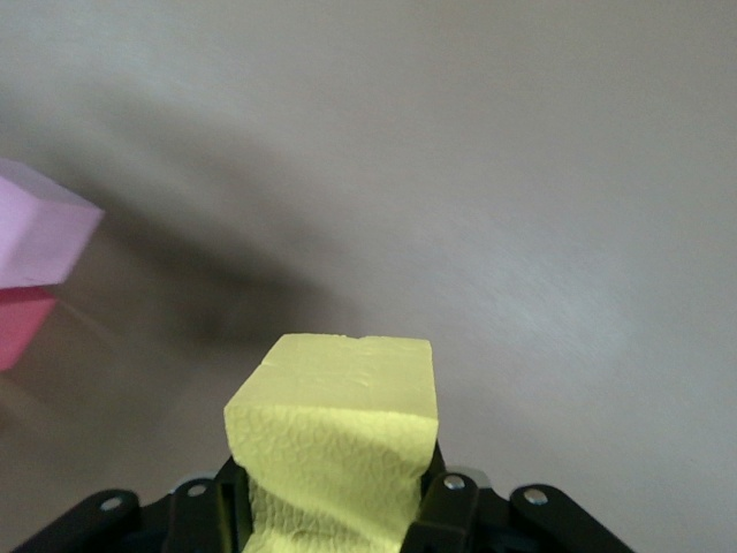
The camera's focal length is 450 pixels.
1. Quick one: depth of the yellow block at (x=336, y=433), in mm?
~118mm.
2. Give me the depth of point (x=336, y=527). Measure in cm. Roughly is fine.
~12cm.
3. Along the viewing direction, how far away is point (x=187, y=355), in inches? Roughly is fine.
~12in.
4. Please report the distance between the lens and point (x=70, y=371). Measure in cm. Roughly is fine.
~31cm.
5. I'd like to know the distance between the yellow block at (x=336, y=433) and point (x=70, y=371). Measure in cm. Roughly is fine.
~28cm.
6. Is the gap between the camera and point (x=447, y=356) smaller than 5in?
No.
